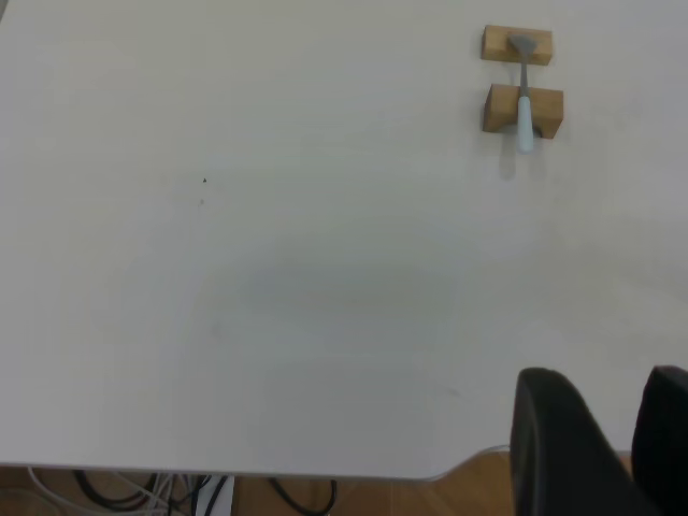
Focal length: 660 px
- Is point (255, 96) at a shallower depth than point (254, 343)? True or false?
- False.
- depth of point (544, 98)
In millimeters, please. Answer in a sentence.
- Point (544, 98) has a depth from the camera of 721 mm.
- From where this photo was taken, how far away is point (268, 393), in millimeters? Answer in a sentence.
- The estimated depth of point (268, 393) from the camera is 622 mm.
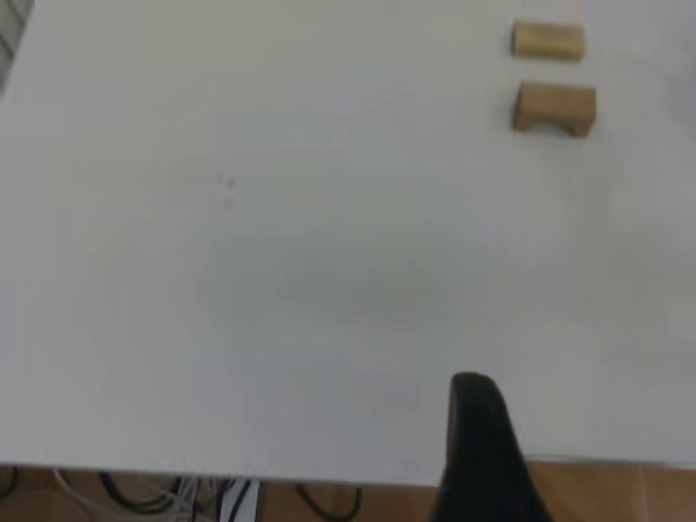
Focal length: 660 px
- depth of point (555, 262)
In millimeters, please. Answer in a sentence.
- Point (555, 262) has a depth from the camera of 680 mm.
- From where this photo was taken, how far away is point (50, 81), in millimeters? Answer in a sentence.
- The estimated depth of point (50, 81) from the camera is 789 mm.
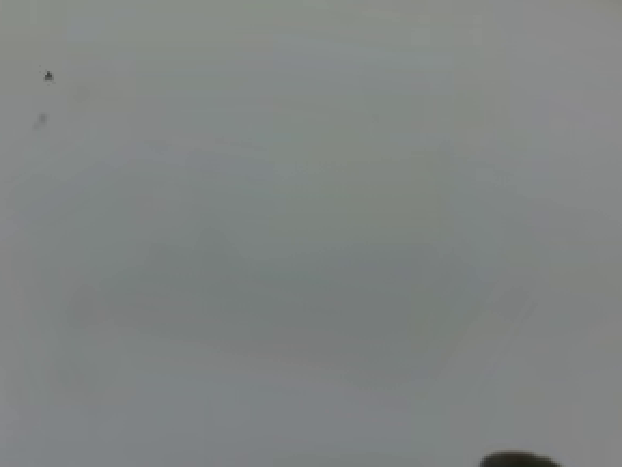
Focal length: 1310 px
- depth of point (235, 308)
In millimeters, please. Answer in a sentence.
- Point (235, 308) has a depth from the camera of 666 mm.
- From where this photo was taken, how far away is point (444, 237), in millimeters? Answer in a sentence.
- The estimated depth of point (444, 237) from the camera is 684 mm.
